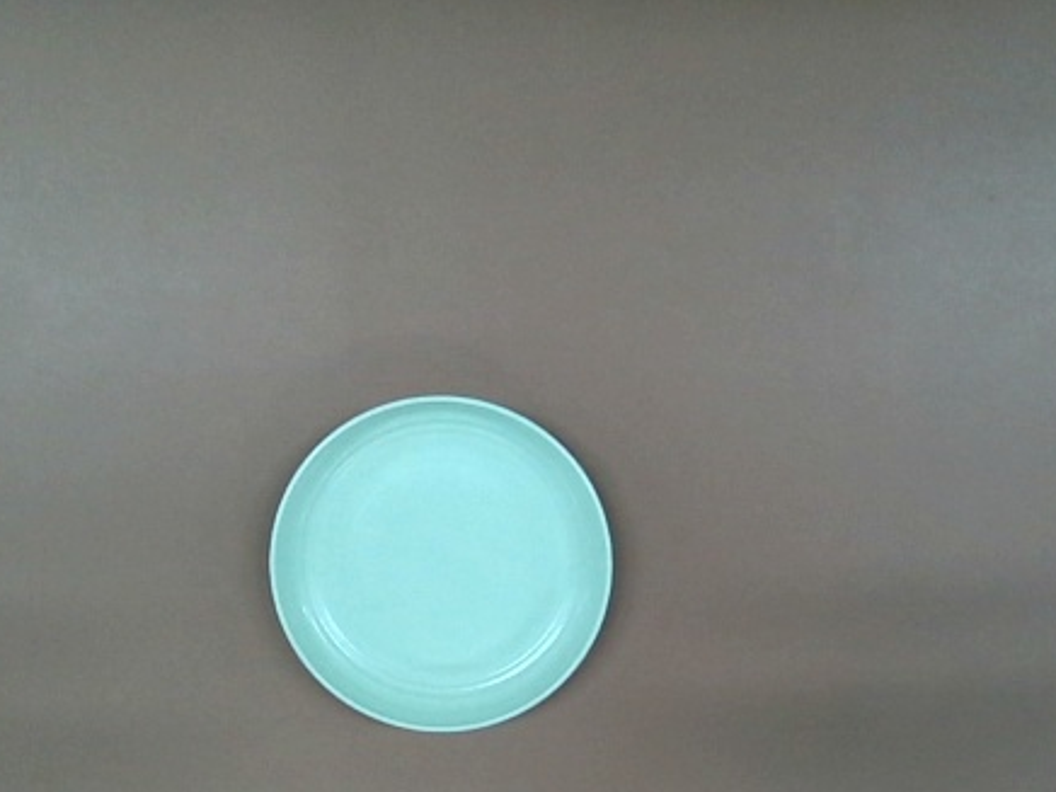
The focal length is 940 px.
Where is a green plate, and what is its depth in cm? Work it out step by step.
Position in the image: (442, 536)
Edges: (270, 564), (611, 564)
Size in pixels = 611 - 270 = 341 px
Actual size ≈ 19.8 cm
Depth = focal length × actual size / size in pixels = 940 × 19.8 / 341 = 54.6 cm
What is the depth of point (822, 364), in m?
0.551
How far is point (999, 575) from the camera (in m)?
0.568
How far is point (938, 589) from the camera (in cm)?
57.0
